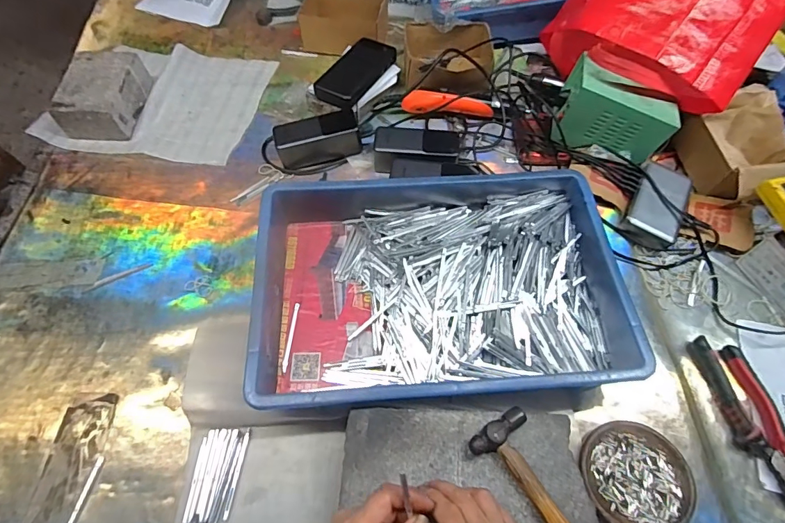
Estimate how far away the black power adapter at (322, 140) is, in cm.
68.3
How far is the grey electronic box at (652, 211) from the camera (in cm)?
64.8
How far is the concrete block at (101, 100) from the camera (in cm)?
71.9
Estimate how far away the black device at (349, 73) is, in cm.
72.9
